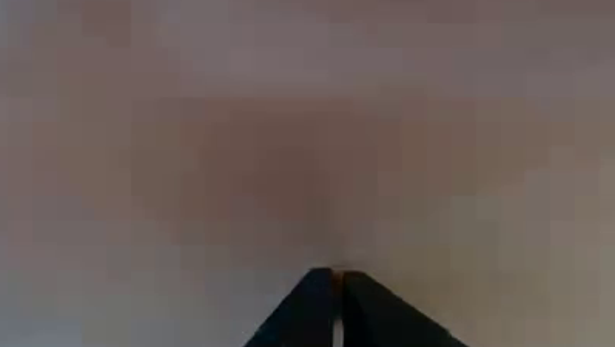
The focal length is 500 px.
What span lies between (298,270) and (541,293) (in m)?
0.061

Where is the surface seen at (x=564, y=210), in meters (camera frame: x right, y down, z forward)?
(0.061, 0.009, 0.122)

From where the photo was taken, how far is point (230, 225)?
0.104m

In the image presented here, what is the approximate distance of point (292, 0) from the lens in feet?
0.349

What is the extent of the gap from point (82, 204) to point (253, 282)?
0.126 feet

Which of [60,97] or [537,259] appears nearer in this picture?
[60,97]

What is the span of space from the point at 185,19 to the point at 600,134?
9.9 centimetres

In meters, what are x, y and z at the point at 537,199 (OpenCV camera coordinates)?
(0.054, 0.006, 0.120)

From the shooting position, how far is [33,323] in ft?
0.315

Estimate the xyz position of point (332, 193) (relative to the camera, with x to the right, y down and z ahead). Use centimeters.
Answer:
(0.5, 0.4, 10.9)

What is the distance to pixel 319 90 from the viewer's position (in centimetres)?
10.8

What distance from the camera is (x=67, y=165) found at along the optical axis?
97 mm

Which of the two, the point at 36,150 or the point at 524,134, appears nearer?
the point at 36,150

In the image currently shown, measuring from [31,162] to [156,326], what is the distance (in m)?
0.041

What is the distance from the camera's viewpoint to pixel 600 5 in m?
0.122

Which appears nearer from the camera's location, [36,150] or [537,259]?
[36,150]

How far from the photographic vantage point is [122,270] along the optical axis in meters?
0.100

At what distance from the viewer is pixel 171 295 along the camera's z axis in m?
0.102

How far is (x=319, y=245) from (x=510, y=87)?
57 millimetres

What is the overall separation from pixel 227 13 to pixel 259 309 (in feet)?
0.204

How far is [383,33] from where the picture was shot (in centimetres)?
11.1
